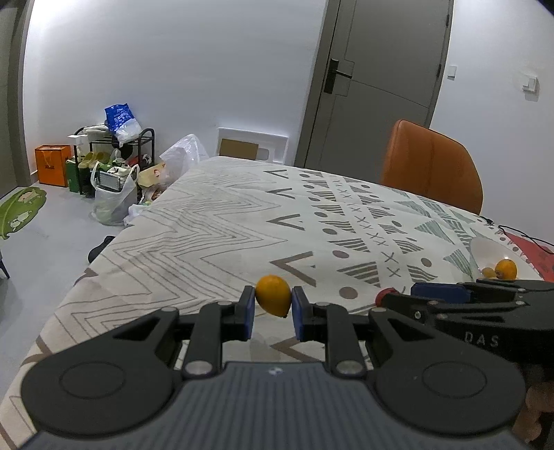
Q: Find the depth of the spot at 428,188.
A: 768 millimeters from the camera.
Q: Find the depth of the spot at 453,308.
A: 119 millimeters from the camera.
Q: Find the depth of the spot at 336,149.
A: 1630 millimeters from the camera.
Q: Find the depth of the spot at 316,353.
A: 169 millimeters from the camera.
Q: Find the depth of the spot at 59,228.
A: 1248 millimeters from the camera.
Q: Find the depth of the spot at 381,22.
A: 1144 millimeters from the camera.
